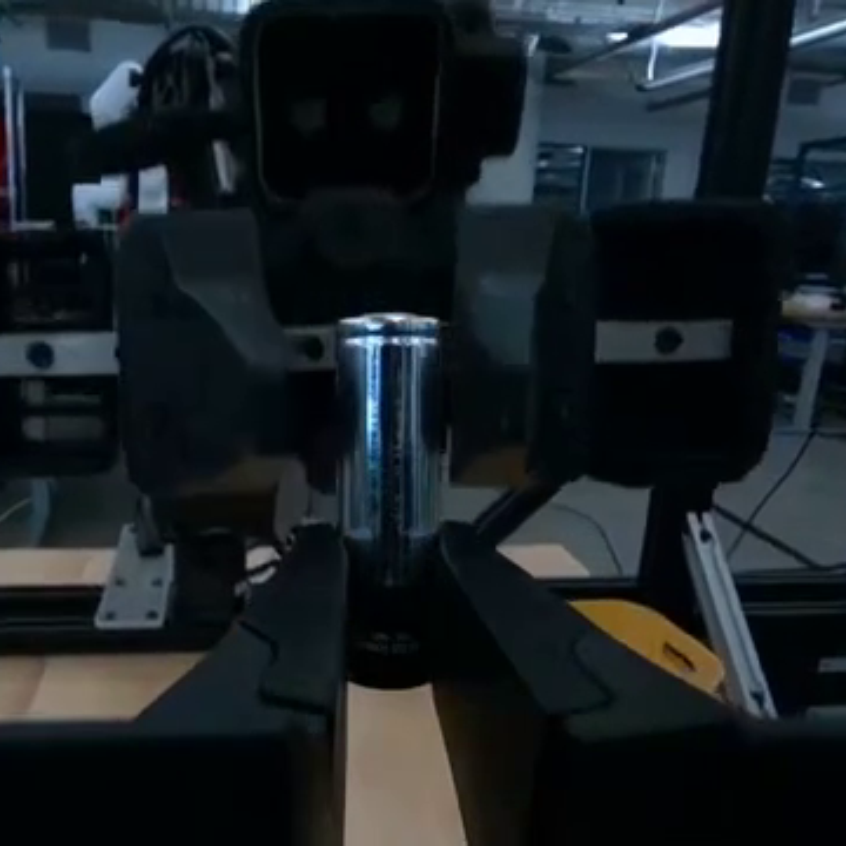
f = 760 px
length (the silvery grey cylindrical battery):
4.7 cm.
width of the silvery grey cylindrical battery:
1.3 cm.
estimated depth of the silvery grey cylindrical battery:
9.4 cm.
